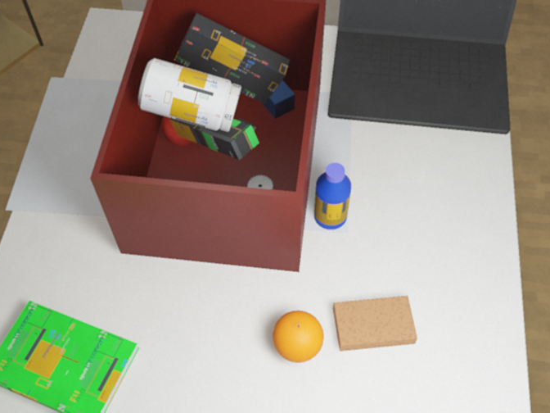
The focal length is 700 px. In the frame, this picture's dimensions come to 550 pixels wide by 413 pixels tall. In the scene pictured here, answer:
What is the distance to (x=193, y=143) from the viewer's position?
1.281m

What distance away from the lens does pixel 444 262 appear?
1.148 metres

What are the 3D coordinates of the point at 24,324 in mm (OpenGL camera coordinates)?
(-388, -182, -1075)

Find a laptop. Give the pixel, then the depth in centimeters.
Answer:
(423, 64), 136.9 centimeters

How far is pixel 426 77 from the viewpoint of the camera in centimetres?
134.9

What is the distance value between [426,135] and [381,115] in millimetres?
90

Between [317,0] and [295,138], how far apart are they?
0.252 m

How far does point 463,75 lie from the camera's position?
4.432 feet

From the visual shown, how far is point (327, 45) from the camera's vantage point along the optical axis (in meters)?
1.417

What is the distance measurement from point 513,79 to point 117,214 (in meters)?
1.669

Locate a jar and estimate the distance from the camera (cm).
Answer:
[188, 95], 103.9 cm

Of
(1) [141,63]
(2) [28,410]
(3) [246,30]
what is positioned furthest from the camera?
(3) [246,30]

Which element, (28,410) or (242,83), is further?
(242,83)

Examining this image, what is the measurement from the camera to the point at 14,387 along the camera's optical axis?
1.021 m

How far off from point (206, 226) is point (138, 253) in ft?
0.548

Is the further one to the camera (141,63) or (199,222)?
(141,63)

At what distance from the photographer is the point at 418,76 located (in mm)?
1351

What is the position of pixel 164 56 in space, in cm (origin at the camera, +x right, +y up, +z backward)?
(-20.5, 27.6, -128.3)

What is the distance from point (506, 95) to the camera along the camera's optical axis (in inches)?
52.13

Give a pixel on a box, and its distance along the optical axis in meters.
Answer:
(374, 323), 1.064 meters

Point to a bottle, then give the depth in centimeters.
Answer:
(332, 197), 110.3 centimeters
